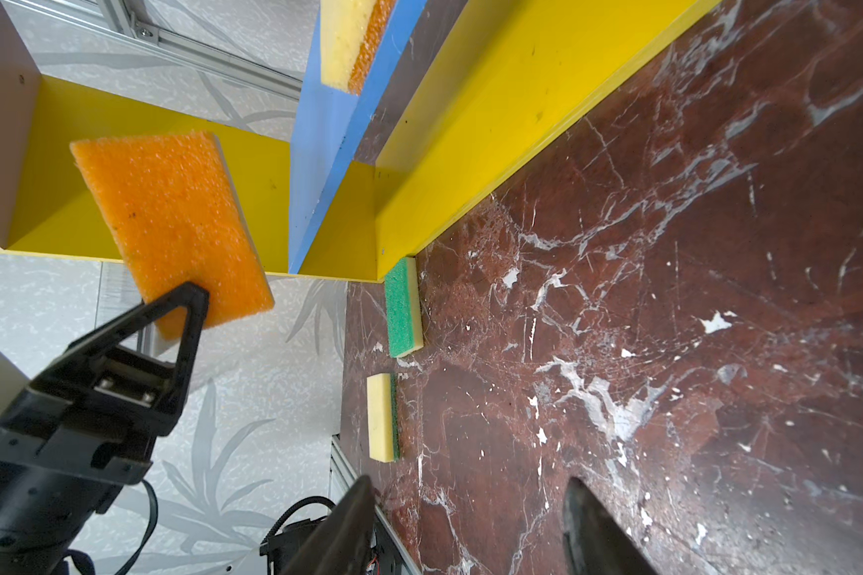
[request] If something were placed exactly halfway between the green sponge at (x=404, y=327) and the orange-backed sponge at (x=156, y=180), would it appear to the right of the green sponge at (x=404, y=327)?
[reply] no
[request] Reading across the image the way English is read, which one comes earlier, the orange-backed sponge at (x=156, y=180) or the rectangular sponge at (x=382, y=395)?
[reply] the orange-backed sponge
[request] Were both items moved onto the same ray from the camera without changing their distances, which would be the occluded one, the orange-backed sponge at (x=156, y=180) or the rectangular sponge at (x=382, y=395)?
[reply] the rectangular sponge
